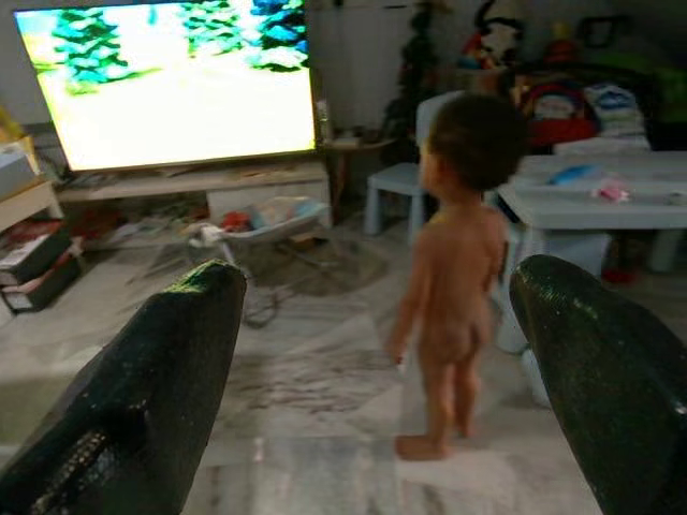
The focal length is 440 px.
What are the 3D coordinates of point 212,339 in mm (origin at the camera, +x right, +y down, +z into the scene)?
(-24, 16, 79)

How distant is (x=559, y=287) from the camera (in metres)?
0.084

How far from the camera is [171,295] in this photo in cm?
7.6

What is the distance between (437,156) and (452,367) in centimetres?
43.1

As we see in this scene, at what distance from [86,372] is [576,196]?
4.122 ft

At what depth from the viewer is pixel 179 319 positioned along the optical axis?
0.070 meters

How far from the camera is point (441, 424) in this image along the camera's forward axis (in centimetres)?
92.9

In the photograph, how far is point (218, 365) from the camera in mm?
85

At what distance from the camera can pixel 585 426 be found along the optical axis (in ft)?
0.246

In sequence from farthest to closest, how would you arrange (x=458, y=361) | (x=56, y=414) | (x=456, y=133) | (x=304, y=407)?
(x=304, y=407) → (x=458, y=361) → (x=456, y=133) → (x=56, y=414)

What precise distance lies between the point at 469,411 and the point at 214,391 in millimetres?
1012

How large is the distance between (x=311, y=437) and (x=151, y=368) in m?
1.071

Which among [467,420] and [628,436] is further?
[467,420]

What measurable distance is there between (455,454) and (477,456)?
4.6cm

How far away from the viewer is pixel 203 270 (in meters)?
0.088

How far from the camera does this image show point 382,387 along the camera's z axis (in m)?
1.156

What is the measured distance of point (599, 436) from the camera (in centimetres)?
7.2

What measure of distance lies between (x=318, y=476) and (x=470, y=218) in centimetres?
65.2

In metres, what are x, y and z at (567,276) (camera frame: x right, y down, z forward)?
(0.045, 0.005, 0.086)

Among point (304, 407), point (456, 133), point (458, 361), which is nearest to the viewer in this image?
point (456, 133)

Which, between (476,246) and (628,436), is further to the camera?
(476,246)

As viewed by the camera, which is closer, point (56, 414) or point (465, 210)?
point (56, 414)

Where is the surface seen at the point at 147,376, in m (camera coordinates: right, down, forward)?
(-0.027, 0.017, 0.060)
